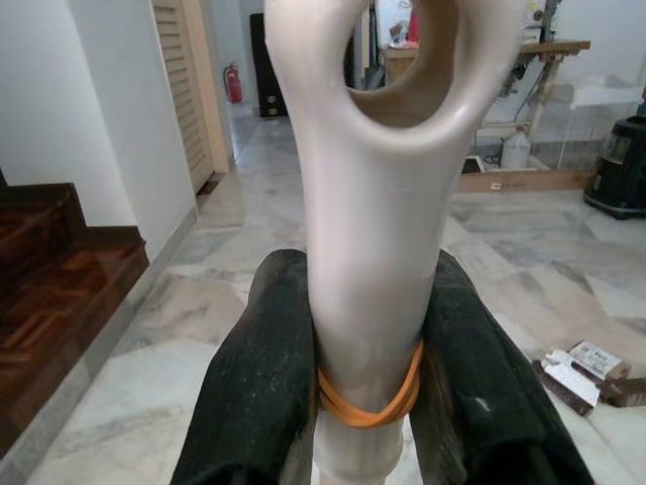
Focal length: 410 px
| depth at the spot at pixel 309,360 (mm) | 62 |
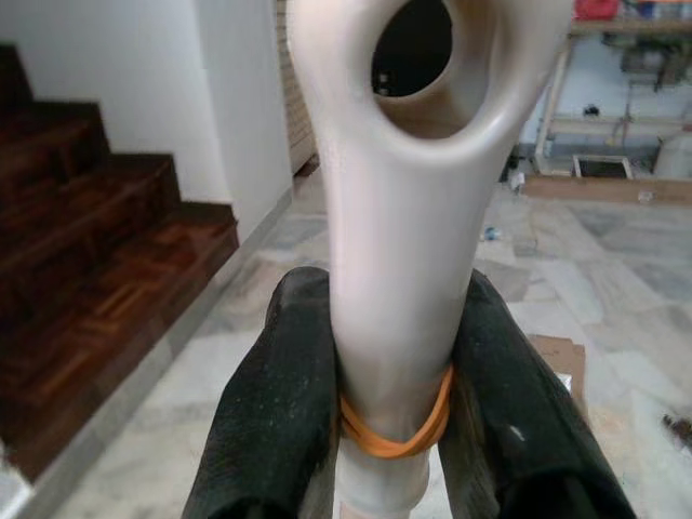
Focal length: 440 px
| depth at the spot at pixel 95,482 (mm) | 892 |
